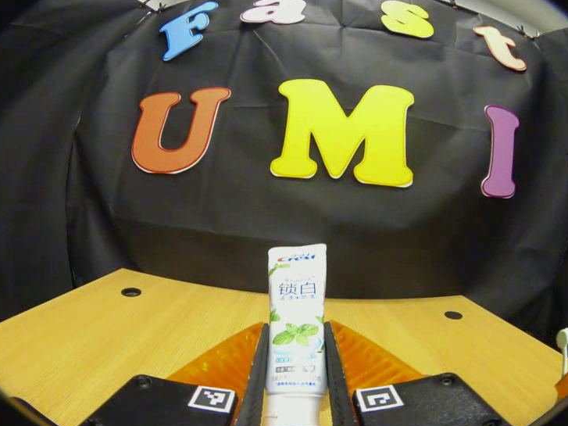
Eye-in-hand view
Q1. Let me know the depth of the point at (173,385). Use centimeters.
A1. 6.0 cm

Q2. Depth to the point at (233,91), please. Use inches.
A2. 23.5 in

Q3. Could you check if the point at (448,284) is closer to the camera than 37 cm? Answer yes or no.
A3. no

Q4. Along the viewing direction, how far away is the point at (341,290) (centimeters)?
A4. 59.5 cm

